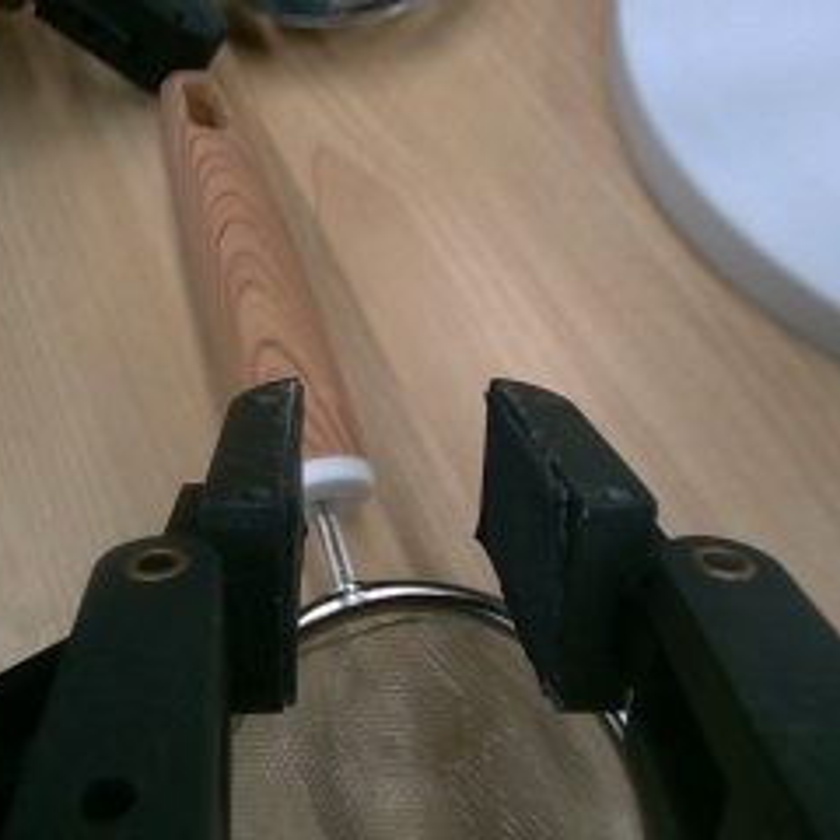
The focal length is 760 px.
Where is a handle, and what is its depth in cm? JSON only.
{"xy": [257, 306], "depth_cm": 14.2}
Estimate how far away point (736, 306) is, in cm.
15.5
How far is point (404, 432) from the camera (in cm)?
15.4
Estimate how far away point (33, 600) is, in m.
0.151
